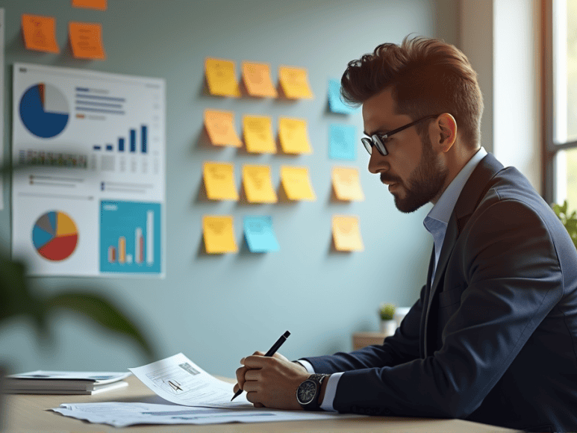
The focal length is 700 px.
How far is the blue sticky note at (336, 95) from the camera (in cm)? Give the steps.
Endpoints: (329, 80), (353, 114)
True size ≈ 16.4 cm
Size in the image = √((353 - 329)² + (114 - 80)²) = 42 px
Depth = focal length × true size / size in the image = 700 × 16.4 / 42 = 273.3 cm
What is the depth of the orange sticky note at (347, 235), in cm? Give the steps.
Endpoints: (347, 215), (347, 252)
True size ≈ 14.7 cm
Size in the image = 252 - 215 = 37 px
Depth = focal length × true size / size in the image = 700 × 14.7 / 37 = 278.1 cm
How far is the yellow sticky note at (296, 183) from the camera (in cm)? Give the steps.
Endpoints: (281, 167), (315, 199)
True size ≈ 18.0 cm
Size in the image = √((315 - 281)² + (199 - 167)²) = 47 px
Depth = focal length × true size / size in the image = 700 × 18.0 / 47 = 268.1 cm
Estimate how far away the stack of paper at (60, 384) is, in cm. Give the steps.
Endpoints: (5, 383), (125, 383)
True size ≈ 21.8 cm
Size in the image = 125 - 5 = 120 px
Depth = focal length × true size / size in the image = 700 × 21.8 / 120 = 127.2 cm
